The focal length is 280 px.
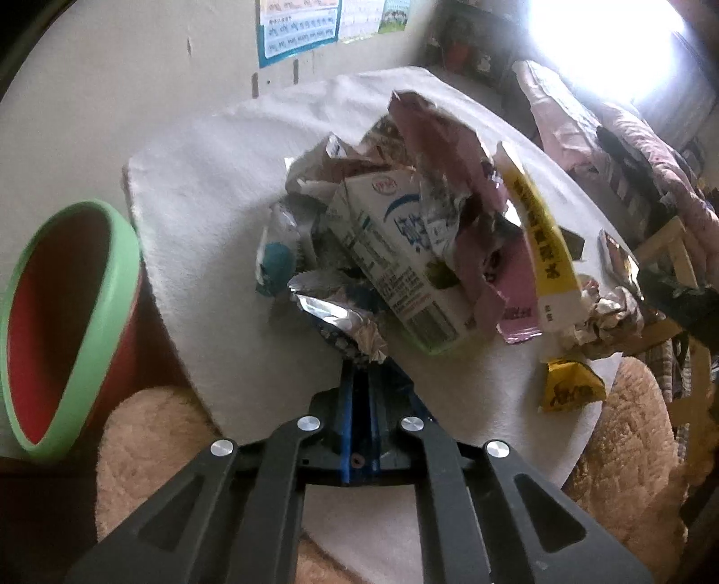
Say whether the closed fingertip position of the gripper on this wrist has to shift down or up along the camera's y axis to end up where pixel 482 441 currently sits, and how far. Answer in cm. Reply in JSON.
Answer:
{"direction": "down", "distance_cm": 5.4}

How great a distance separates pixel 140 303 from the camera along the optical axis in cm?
15.0

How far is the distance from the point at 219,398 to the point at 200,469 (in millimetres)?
94

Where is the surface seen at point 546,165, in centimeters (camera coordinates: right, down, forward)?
(27.9, -20.7, 30.6)

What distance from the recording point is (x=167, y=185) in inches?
7.82

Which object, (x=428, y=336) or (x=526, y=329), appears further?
(x=428, y=336)

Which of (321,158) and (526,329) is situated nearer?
(526,329)

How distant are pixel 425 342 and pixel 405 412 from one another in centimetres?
6.9

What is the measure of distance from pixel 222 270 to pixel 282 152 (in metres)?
0.136

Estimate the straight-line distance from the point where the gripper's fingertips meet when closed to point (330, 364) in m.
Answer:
0.033

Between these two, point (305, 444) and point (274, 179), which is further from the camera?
point (274, 179)

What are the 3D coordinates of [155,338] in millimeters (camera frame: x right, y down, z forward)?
(-140, 24, 150)

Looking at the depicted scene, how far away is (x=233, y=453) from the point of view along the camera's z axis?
6.3 centimetres

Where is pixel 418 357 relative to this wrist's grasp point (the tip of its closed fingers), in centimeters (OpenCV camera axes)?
(3.7, -0.1, 3.7)

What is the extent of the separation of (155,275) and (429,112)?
210mm

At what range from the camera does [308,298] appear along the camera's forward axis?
112mm

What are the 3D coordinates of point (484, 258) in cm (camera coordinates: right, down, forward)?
(5.2, -1.9, 10.6)

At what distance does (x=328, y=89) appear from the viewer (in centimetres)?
29.7

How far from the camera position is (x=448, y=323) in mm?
132

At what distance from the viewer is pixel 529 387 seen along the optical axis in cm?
16.8

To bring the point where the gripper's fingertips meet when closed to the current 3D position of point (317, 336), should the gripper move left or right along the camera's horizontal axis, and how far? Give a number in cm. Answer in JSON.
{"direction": "left", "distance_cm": 2.5}

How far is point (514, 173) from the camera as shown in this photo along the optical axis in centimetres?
12.7

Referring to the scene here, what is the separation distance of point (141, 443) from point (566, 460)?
285 mm

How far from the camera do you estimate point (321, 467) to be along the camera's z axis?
0.065 metres

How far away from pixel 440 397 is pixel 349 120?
0.969 feet

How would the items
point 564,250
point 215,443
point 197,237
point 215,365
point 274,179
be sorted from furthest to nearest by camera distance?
point 274,179, point 197,237, point 215,365, point 564,250, point 215,443

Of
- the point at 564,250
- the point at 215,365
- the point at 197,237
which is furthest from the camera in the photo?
the point at 197,237
